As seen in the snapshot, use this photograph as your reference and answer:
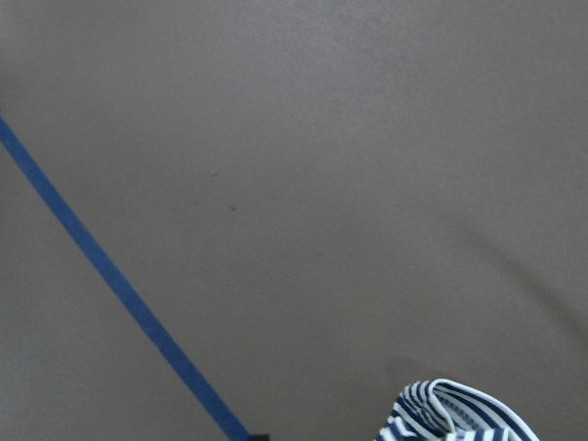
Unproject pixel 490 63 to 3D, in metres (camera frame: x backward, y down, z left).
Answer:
(-0.210, -0.074, -0.092)

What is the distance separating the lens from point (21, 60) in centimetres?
27.2

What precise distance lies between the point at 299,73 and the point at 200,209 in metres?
0.09

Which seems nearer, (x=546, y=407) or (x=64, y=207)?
(x=546, y=407)

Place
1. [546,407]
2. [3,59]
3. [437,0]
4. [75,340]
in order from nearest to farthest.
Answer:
[546,407], [437,0], [75,340], [3,59]

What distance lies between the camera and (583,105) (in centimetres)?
19.9

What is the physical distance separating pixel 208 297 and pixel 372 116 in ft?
0.40

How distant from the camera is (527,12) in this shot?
0.684 feet

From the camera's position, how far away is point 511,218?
20.2cm

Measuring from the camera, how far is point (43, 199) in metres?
0.26

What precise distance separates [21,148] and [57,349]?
0.12 metres

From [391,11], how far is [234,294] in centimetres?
16.2

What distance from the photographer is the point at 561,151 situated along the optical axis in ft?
0.66

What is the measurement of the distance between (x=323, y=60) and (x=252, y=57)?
39 millimetres

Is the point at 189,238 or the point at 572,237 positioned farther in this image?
the point at 189,238

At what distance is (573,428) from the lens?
189mm

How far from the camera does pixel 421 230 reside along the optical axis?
21.1 centimetres

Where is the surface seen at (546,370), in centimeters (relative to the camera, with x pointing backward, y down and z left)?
(-19.4, 6.5, -10.9)

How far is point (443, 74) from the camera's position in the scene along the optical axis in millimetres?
215

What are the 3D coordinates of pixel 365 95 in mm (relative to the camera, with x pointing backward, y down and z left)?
(-223, -62, -36)

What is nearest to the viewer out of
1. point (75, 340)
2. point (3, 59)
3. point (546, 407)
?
point (546, 407)

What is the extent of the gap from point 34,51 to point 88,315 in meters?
0.16
